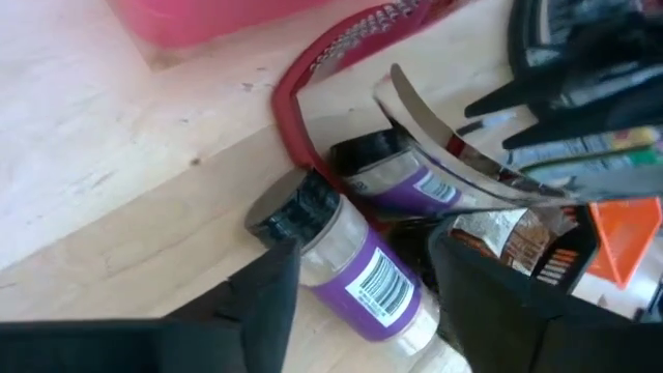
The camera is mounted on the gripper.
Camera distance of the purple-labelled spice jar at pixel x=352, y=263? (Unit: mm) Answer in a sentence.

Looking through the camera, the purple-labelled spice jar at pixel x=352, y=263 is about 155 mm away.

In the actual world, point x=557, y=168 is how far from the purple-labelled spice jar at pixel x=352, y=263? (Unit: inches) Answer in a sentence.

From point x=557, y=168 to the purple-labelled spice jar at pixel x=352, y=263 it is 3.5 in.

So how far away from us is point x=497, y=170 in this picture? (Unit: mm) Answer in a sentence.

Point x=497, y=170 lies at roughly 115 mm from the camera.

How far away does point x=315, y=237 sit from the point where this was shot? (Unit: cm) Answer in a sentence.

Looking through the camera, point x=315, y=237 is about 15.1 cm away.

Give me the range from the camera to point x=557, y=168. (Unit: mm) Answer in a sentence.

The range from the camera to point x=557, y=168 is 102 mm.

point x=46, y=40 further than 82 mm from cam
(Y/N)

Y

